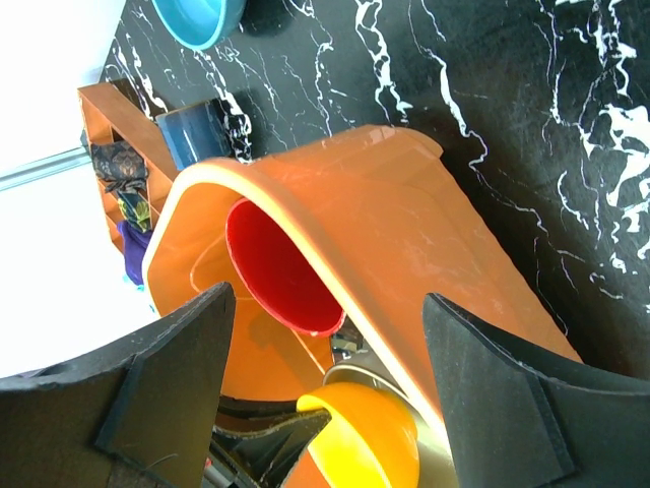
- gripper too close to the small blue bowl located at x=199, y=22. which way should it move sideways, left or right?
- right
- Gripper to the right of the blue cup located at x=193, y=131? (Y/N)
- Y
- If the gripper moves 70 cm forward, will its fingertips overshoot the small blue bowl located at x=199, y=22? (Y/N)
- Y
- In the camera image, is the small blue bowl located at x=199, y=22 up or down from the blue cup?
- up
